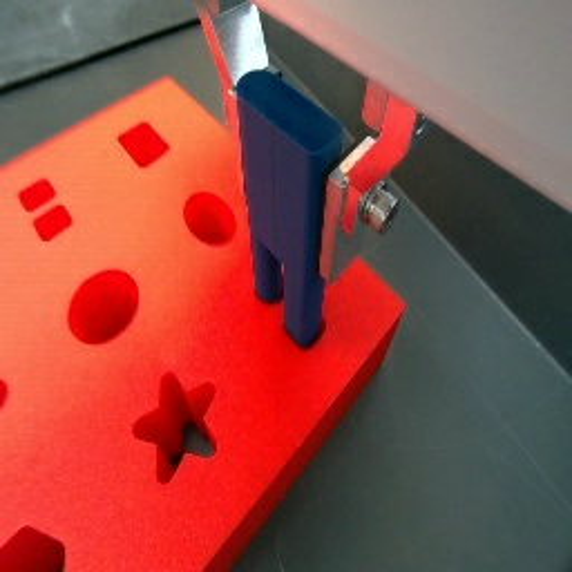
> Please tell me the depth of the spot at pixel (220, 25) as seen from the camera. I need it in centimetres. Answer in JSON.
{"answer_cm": 12.0}
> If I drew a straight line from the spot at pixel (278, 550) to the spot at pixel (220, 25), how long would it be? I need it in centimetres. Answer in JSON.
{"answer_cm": 17.9}
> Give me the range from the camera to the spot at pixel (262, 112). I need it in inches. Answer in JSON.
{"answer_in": 4.6}
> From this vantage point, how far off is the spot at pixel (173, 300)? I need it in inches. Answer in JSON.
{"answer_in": 7.2}
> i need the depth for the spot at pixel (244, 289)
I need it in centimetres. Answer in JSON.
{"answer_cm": 18.7}
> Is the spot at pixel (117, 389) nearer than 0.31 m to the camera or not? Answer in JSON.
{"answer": true}
